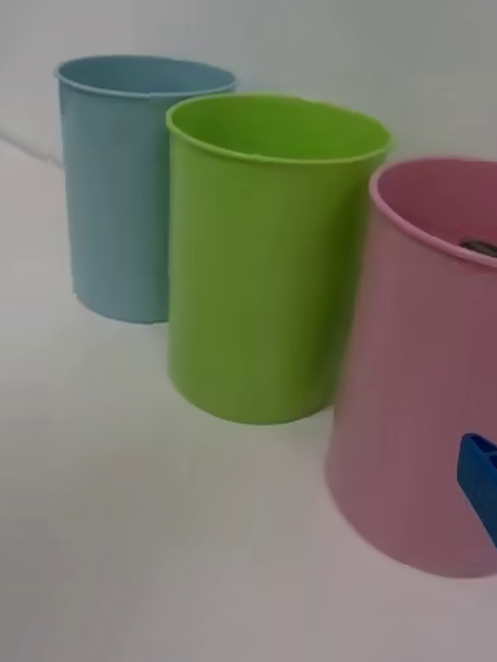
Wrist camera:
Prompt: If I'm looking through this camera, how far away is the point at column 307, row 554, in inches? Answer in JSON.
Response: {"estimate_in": 16.3}

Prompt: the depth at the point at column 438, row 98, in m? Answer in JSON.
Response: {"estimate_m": 0.495}

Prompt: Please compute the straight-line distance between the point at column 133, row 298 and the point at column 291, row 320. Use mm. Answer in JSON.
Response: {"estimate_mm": 196}

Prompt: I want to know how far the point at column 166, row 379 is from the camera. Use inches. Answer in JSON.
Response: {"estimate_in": 21.3}

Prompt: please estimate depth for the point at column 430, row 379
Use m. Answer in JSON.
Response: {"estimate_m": 0.339}

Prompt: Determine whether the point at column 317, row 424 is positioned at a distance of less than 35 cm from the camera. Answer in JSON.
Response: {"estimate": false}

